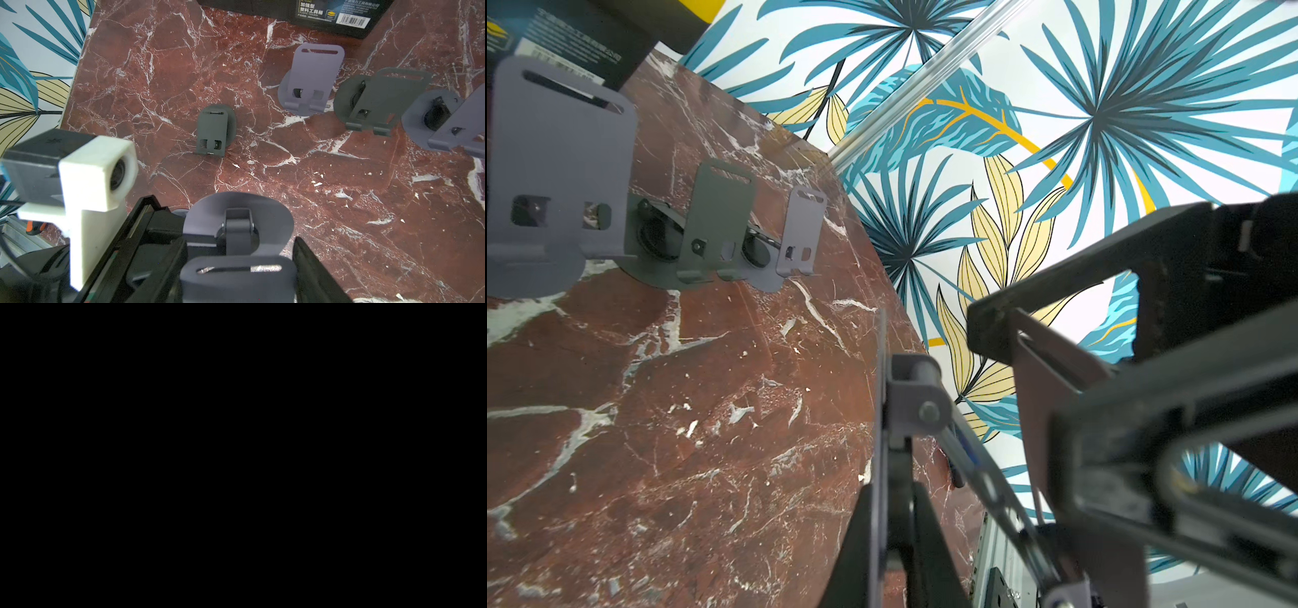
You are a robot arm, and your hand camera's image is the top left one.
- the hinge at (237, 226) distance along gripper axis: 1.5 cm.
